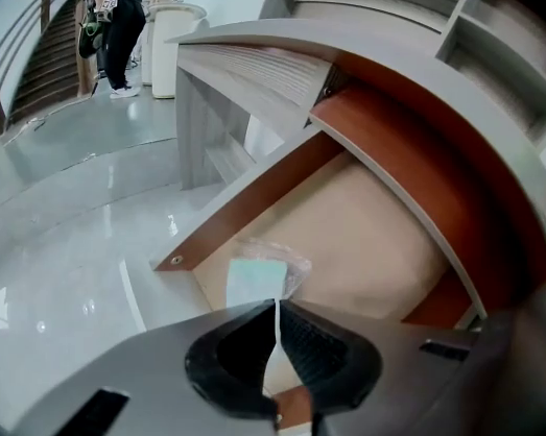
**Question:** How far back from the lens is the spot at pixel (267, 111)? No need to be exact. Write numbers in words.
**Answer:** Fourteen centimetres.

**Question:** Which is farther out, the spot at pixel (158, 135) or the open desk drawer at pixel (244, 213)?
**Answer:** The spot at pixel (158, 135).

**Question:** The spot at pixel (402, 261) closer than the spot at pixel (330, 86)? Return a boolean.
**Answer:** False

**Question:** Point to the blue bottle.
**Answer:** Not in this picture.

